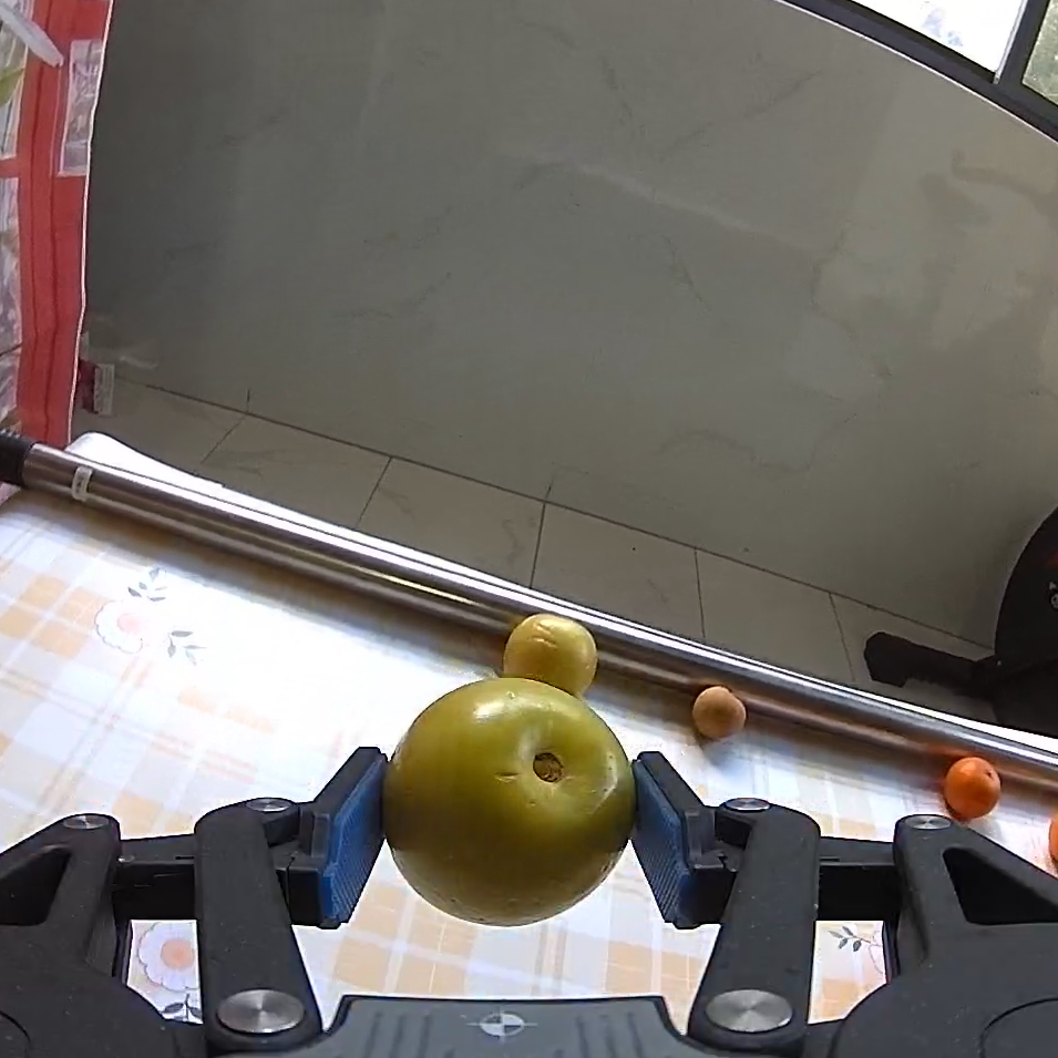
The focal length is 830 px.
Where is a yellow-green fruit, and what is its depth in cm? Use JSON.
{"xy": [510, 794], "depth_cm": 12.6}
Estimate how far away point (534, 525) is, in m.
1.456
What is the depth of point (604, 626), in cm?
44.2
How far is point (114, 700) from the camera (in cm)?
34.1
